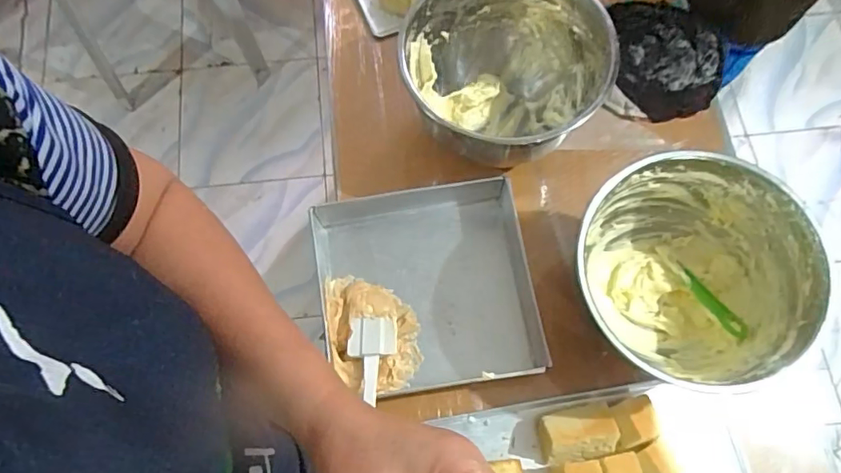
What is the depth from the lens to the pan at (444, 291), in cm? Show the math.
Edges: (322, 307), (530, 274)
Real size parallel to the image plane ≈ 22.5 cm
Size in the image = √((530 − 322)² + (307 − 274)²) = 211 px
Focal length ≈ 530 px
Depth = focal length × real size / size in the image = 530 × 22.5 / 211 = 56.5 cm
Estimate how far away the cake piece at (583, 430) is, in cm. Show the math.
Edges: (539, 442), (617, 426)
Real size parallel to the image plane ≈ 7.8 cm
Size in the image = √((617 − 539)² + (442 − 426)²) = 80 px
Depth = focal length × real size / size in the image = 530 × 7.8 / 80 = 51.7 cm
